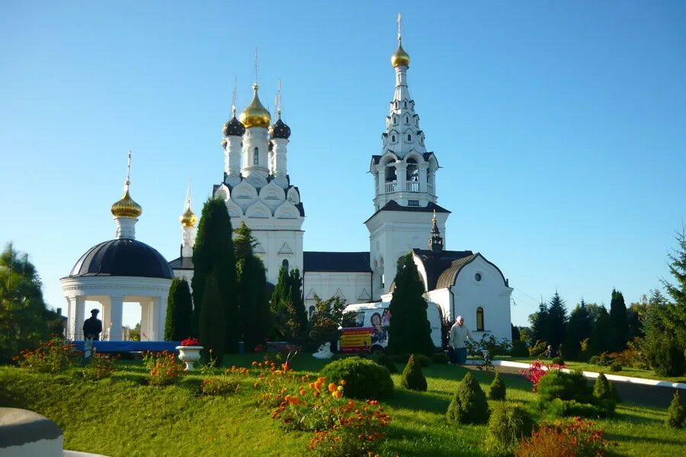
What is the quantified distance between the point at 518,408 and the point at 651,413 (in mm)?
4117

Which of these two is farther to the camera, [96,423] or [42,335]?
[42,335]

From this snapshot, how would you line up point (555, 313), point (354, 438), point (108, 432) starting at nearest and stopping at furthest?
point (354, 438) → point (108, 432) → point (555, 313)

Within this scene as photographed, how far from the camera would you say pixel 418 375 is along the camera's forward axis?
45.3 ft

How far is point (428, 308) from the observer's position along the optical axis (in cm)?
2934

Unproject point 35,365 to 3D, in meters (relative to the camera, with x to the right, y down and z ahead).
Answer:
(-6.74, 3.02, 15.05)

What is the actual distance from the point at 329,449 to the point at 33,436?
3.70 meters

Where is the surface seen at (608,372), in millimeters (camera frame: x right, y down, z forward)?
(7992, 4346, 20656)

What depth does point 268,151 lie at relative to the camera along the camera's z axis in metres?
60.4

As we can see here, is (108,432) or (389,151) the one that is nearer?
(108,432)

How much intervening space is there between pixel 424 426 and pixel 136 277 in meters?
20.4

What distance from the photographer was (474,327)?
1497 inches

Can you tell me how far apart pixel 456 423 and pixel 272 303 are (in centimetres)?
2383

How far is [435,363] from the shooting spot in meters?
21.6

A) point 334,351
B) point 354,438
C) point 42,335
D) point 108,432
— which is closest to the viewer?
point 354,438

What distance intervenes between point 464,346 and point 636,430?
1144 centimetres

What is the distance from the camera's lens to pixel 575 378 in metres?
12.1

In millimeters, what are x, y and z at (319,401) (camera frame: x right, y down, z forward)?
(-358, 2660, 10578)

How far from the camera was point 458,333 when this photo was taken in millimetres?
21469

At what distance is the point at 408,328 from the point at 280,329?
435 centimetres

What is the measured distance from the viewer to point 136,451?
35.9 ft

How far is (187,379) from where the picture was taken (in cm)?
1388

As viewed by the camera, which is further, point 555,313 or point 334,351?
point 555,313
